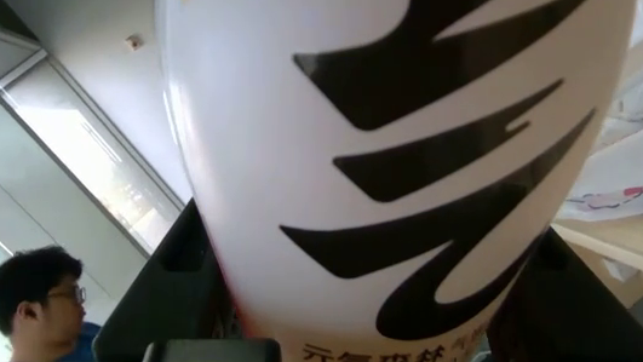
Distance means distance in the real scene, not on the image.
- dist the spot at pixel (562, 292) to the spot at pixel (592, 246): 338 millimetres
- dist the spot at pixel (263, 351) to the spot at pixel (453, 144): 42 millimetres
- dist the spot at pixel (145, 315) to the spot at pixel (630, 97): 560 millimetres
